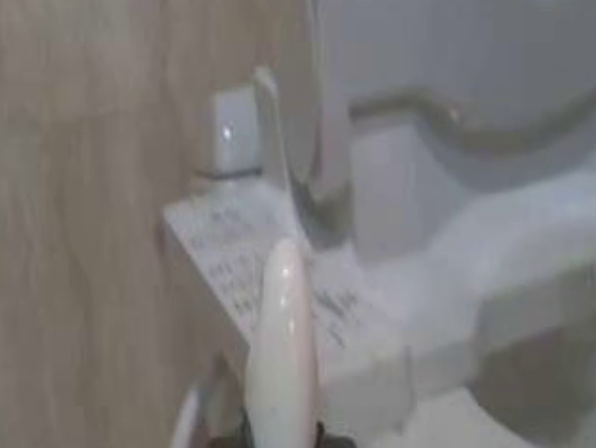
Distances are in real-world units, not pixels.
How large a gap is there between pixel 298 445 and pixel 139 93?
1.765 ft

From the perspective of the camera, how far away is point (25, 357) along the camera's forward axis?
2.010 feet

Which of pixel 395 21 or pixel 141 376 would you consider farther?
pixel 141 376

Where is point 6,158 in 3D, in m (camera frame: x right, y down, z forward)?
(-0.298, -0.050, 0.611)

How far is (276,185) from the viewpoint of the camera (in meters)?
0.480

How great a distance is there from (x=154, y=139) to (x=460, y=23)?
0.398 m

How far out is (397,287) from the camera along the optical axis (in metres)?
0.360

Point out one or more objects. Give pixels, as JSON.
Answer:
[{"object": "toilet brush", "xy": [283, 369]}]

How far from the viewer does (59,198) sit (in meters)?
0.629

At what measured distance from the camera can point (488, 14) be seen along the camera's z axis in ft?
1.171

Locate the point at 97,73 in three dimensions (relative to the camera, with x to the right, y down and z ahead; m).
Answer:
(-0.214, -0.119, 0.645)

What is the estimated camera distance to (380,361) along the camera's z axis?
0.249 m

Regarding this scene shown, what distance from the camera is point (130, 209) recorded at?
2.148ft

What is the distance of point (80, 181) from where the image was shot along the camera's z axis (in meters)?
0.636

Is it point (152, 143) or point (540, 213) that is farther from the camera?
point (152, 143)

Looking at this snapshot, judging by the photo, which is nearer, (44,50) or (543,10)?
(543,10)

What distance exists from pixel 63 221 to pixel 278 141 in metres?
0.280

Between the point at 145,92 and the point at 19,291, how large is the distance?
205 millimetres
